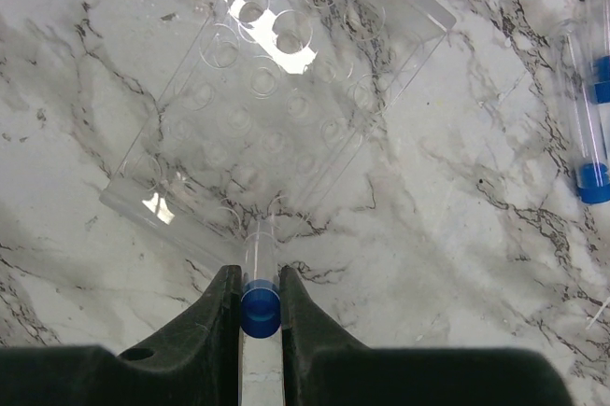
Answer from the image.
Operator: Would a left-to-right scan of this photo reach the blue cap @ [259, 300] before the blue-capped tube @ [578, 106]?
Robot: yes
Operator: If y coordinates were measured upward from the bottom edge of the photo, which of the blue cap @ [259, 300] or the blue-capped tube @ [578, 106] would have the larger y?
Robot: the blue-capped tube
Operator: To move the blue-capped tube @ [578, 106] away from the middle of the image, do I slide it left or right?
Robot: right
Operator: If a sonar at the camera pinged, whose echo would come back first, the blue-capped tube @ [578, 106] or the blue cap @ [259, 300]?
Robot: the blue cap
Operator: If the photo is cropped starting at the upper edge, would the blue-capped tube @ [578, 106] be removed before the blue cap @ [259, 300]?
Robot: yes
